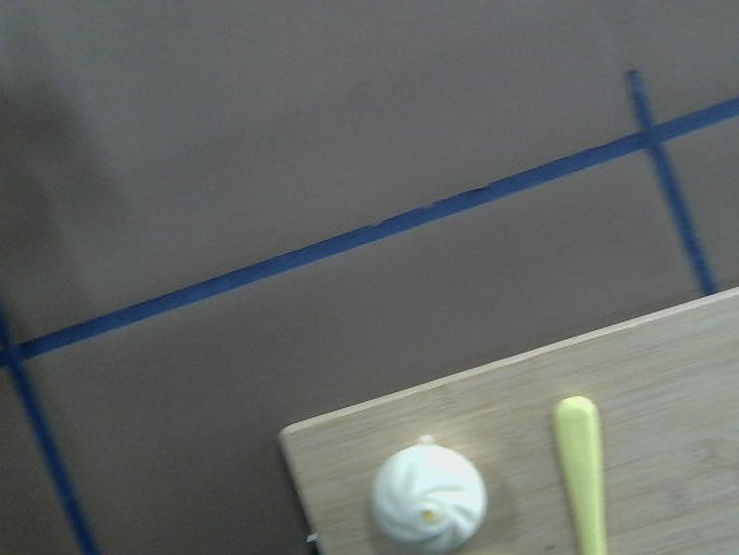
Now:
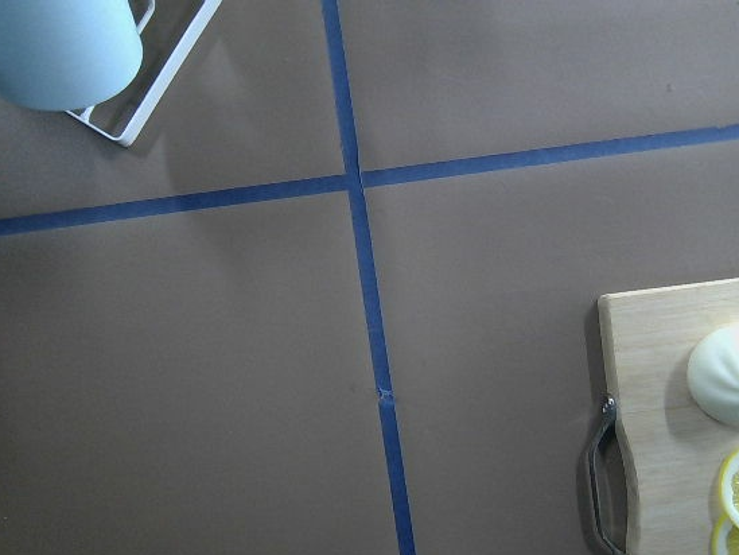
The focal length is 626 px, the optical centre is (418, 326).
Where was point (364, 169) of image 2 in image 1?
[16, 342]
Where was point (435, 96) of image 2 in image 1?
[70, 252]
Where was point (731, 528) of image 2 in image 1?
out of view
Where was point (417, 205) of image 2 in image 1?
[79, 369]
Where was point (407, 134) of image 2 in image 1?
[51, 298]
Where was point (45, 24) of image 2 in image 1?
out of view
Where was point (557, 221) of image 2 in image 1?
[226, 357]
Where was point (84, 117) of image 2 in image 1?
out of view
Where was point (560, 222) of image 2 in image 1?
[229, 357]
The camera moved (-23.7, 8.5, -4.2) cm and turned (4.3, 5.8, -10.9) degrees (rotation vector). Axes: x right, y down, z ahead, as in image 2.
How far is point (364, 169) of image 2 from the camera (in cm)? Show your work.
Match in image 1: (16, 342)
Lens distortion: small
With the camera's turn undone = (16, 342) rotated by (-4.3, -5.8, 10.9) degrees = (-80, 303)
Parallax in x = -80 − 364 = -444 px
Pixels from centre = -80 − 418 = -498 px
Depth = (focal length × move right − pixels from centre × move ahead) ÷ parallax = (626 × (-23.7) − (-498) × (-4.2)) ÷ (-444) = (-14836.2 − 2091.6) ÷ (-444) = -16927.8 ÷ (-444) = 38.1 cm
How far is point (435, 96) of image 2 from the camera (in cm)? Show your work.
Match in image 1: (70, 252)
Lens distortion: small
With the camera's turn undone = (70, 252) rotated by (-4.3, -5.8, 10.9) degrees = (4, 222)
Parallax in x = 4 − 435 = -431 px
Pixels from centre = 4 − 418 = -414 px
Depth = (focal length × move right − pixels from centre × move ahead) ÷ parallax = (626 × (-23.7) − (-414) × (-4.2)) ÷ (-431) = (-14836.2 − 1738.8) ÷ (-431) = -16575 ÷ (-431) = 38.5 cm
